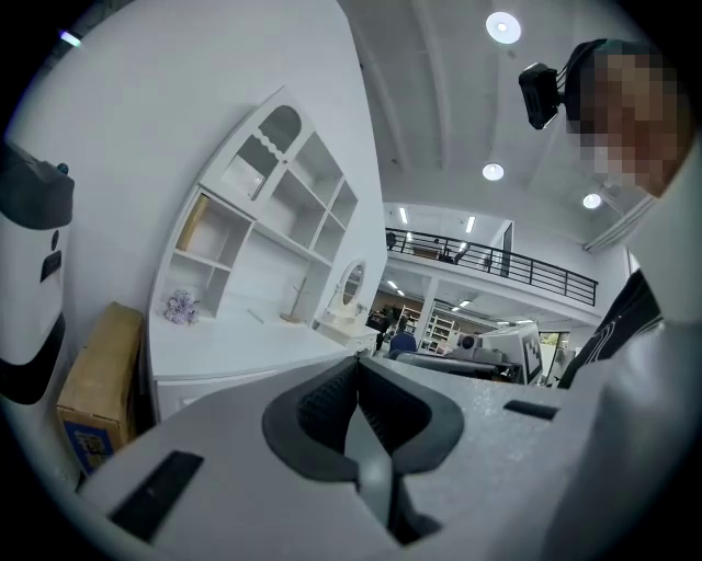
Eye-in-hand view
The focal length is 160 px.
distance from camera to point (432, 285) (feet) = 13.9
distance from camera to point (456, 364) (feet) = 0.4
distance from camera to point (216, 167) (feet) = 1.5
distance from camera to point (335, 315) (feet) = 5.7
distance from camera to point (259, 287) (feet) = 3.4
